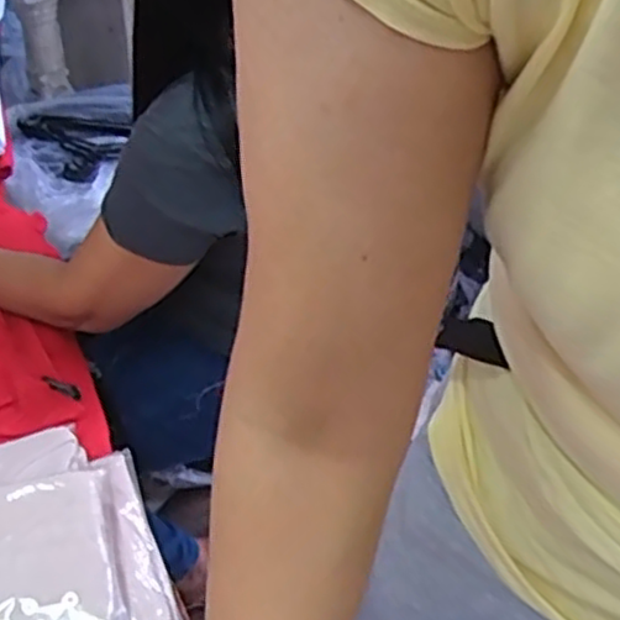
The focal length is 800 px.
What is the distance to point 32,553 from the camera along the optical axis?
561 millimetres

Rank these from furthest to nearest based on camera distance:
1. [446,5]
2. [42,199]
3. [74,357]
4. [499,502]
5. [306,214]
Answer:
[42,199]
[74,357]
[499,502]
[306,214]
[446,5]

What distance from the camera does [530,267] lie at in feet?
0.946

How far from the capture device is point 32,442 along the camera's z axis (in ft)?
2.211

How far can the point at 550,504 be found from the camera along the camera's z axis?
442 mm

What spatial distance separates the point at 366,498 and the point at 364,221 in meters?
0.139

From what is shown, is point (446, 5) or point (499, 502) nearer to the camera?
point (446, 5)

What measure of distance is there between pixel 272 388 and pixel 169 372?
59.1cm

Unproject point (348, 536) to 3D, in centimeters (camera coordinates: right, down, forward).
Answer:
(1.5, 9.7, 35.1)

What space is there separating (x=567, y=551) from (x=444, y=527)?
10.4 centimetres

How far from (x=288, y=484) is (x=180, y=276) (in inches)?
19.35

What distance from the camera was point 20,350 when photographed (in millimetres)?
826

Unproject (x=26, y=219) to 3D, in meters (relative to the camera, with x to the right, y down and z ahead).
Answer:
(-0.384, -0.123, 1.030)

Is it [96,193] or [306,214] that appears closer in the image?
[306,214]

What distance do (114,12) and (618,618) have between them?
5.101 ft

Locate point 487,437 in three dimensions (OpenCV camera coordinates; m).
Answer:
(0.099, 0.073, 0.480)

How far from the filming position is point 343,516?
0.349m

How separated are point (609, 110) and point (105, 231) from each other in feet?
2.093

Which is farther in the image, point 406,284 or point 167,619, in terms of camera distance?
point 167,619

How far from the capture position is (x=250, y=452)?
339 millimetres

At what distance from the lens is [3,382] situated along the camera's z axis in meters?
0.785

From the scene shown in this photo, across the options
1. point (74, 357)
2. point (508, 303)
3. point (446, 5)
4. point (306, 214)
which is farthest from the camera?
point (74, 357)

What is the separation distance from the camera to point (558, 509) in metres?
0.435
